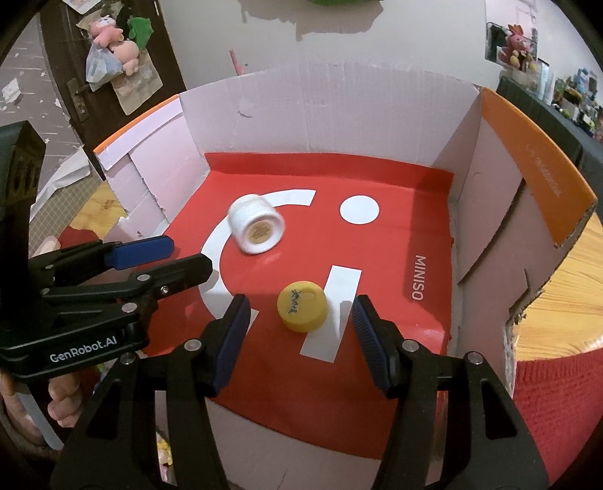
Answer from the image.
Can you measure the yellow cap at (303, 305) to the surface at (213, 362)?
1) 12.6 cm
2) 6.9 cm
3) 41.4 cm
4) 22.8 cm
2
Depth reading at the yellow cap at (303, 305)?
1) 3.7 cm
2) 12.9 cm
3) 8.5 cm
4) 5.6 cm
2
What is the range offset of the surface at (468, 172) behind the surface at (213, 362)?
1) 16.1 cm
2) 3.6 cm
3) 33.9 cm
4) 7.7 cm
4
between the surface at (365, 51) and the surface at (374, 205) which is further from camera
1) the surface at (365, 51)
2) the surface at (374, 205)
1
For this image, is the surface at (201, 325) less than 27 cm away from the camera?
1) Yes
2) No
1
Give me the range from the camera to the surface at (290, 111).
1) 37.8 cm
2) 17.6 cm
2
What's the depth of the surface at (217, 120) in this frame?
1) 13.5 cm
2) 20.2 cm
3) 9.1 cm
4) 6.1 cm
2
